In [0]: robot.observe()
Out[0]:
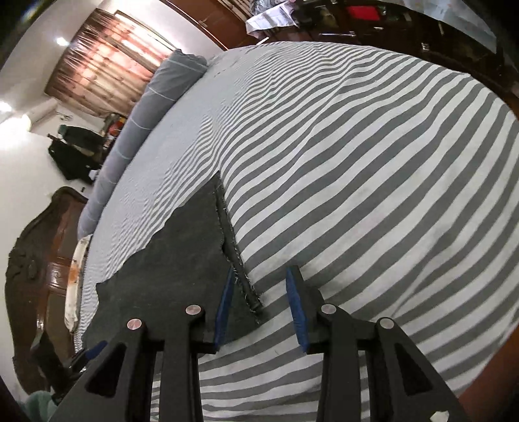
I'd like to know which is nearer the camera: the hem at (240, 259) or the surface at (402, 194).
The hem at (240, 259) and the surface at (402, 194) differ in depth, and the closer of them is the surface at (402, 194).
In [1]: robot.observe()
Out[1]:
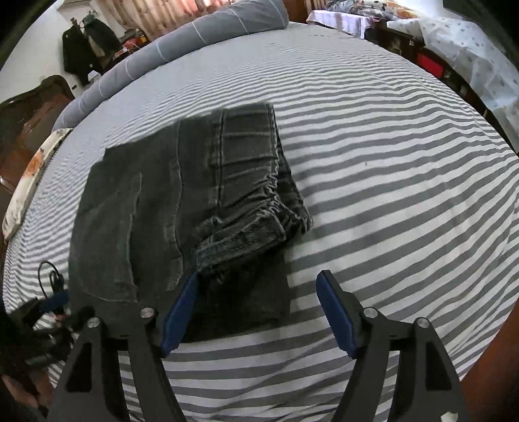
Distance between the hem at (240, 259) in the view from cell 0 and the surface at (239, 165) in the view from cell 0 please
The surface at (239, 165) in the view from cell 0 lies at a distance from the hem at (240, 259) in the view from cell 0 of about 3.9in.
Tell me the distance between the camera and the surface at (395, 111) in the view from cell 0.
Seen from the camera, the surface at (395, 111) in the view from cell 0 lies at a depth of 4.4in.
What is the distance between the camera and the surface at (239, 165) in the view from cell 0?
Measured from the camera, the surface at (239, 165) in the view from cell 0 is 7.6in away.
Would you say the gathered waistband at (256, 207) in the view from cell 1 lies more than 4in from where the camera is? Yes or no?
yes
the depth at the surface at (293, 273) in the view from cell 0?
The distance between the lens and the surface at (293, 273) in the view from cell 0 is 4.1in.
